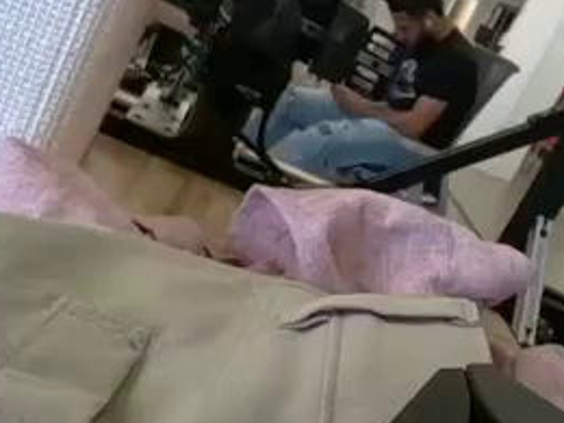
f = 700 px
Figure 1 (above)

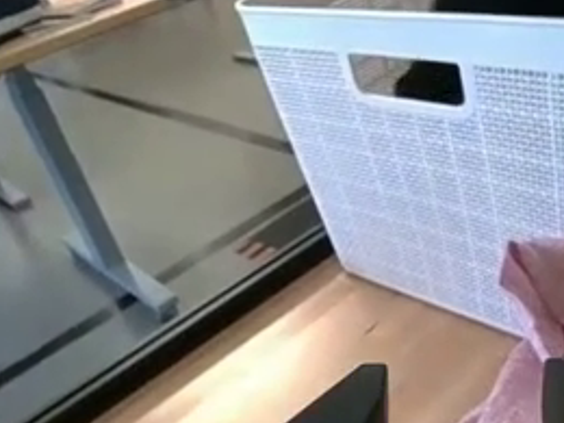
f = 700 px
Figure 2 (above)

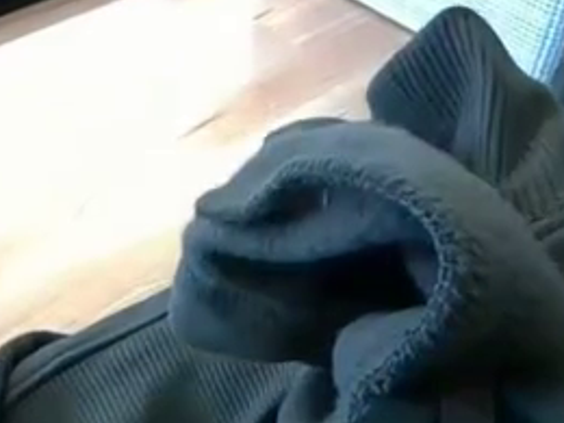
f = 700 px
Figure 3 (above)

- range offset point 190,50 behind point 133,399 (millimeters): 208
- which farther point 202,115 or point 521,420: point 202,115
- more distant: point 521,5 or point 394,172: point 521,5
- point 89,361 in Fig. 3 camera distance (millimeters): 264
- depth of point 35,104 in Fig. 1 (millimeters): 394
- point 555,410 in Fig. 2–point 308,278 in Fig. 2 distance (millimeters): 496
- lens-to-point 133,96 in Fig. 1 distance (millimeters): 794
